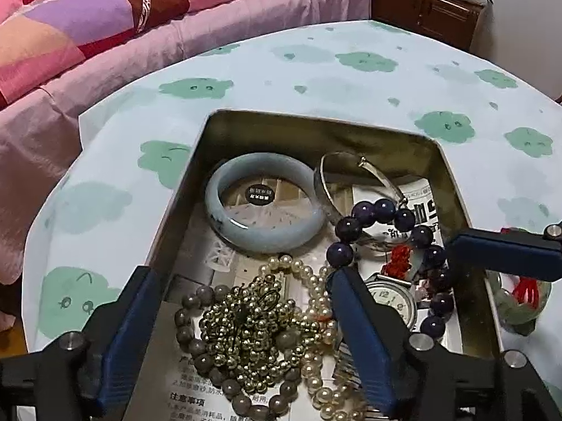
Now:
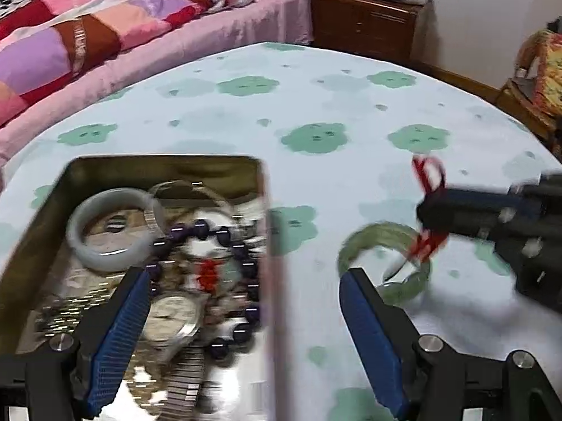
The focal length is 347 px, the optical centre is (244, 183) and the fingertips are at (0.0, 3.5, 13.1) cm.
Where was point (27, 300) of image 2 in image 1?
[162, 288]
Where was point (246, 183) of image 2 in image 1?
[399, 163]
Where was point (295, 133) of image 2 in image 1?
[426, 118]
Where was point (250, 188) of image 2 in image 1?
[407, 169]
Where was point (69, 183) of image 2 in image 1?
[208, 139]
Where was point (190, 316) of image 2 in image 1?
[401, 309]
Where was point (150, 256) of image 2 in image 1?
[317, 237]
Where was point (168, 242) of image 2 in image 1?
[354, 222]
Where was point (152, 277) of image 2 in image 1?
[342, 262]
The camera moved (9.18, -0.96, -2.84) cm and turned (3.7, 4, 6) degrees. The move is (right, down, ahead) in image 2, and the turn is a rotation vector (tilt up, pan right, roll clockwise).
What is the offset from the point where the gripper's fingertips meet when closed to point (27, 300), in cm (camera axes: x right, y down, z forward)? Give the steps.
Match in image 1: (162, 288)
Lens distortion: too large to triangulate
Depth ≈ 17.7 cm
Right of the camera ≈ -13.6 cm
Down from the camera ≈ 7.3 cm
From the fingertips = (right, down, depth) - fingertips = (-13.6, 7.3, 17.7) - (0.0, 3.5, 13.1) = (-13.6, 3.8, 4.6) cm
Is that point where the fingertips would close? no
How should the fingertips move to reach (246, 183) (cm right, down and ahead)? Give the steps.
Match in image 1: (399, 163)
Lens distortion: too large to triangulate
Depth ≈ 24.7 cm
Right of the camera = (x - centre x) × depth / focal length = (246 - 244) × 24.7 / 347 = 0.1 cm
Down from the camera = (y - centre y) × depth / focal length = (183 - 183) × 24.7 / 347 = 0.0 cm
From the fingertips = (right, down, depth) - fingertips = (0.1, 0.0, 24.7) - (0.0, 3.5, 13.1) = (0.1, -3.5, 11.6) cm
Is that point where the fingertips would close? no
